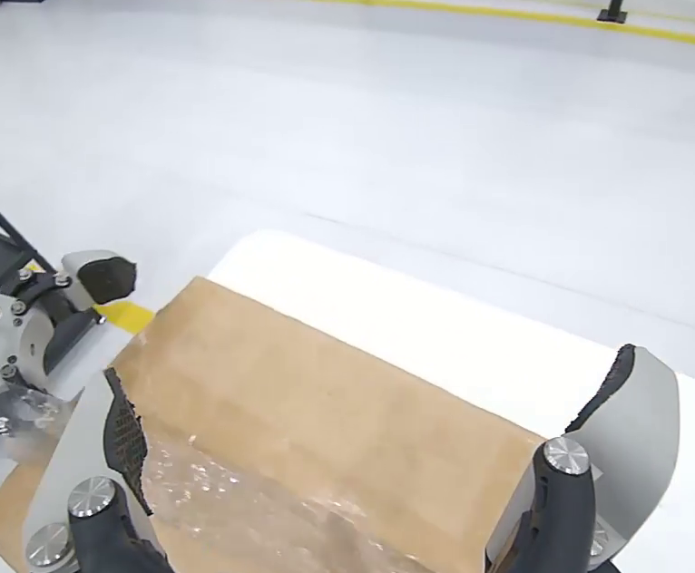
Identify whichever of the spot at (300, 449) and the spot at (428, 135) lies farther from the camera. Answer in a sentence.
The spot at (428, 135) is farther.
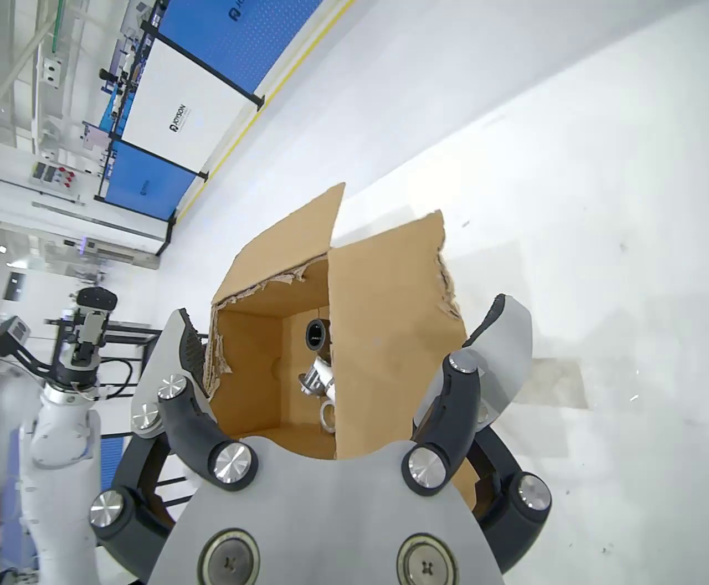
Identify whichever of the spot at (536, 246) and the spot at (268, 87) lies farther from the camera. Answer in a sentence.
The spot at (268, 87) is farther.
